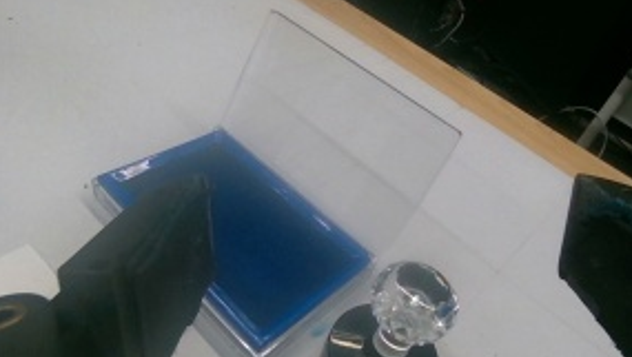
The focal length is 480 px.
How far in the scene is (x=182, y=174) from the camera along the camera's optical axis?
0.931ft

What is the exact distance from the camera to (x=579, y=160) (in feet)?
1.482

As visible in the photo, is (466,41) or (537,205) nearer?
(537,205)

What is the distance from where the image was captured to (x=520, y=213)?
0.343 meters

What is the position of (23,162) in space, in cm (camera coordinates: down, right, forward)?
(-0.9, -16.6, 28.5)

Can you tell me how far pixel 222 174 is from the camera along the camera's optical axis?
29.0cm

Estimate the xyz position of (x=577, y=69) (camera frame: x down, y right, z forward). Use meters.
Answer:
(-0.379, 0.912, 1.619)

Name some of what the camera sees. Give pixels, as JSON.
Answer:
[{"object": "stamp", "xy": [389, 349]}]

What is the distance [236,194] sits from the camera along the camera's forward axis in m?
0.280

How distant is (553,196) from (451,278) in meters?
0.143

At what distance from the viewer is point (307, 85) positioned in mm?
284

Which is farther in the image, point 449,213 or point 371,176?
point 449,213

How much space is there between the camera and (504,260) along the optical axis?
0.997ft

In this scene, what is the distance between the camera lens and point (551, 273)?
0.303m

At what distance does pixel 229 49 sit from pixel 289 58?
0.517 ft

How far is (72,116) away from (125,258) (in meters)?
0.291

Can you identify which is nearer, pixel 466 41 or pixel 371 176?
pixel 371 176

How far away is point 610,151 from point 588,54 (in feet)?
1.143
